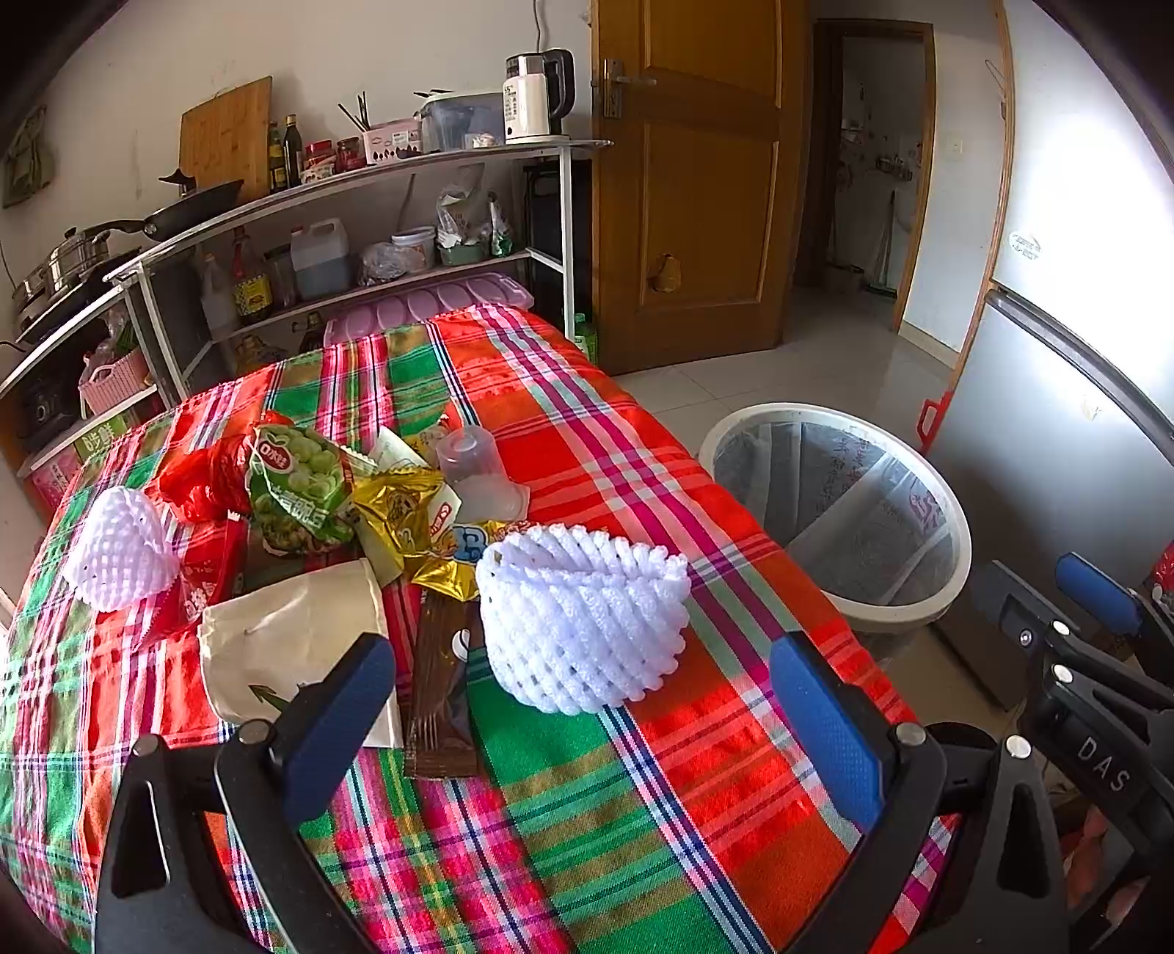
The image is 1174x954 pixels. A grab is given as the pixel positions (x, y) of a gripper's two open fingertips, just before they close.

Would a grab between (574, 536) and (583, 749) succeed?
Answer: Yes

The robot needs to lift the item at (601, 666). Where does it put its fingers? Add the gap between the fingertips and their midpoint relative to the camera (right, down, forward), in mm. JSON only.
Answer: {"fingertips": [[464, 602], [709, 645]], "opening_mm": 87, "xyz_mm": [1, 41, 149]}

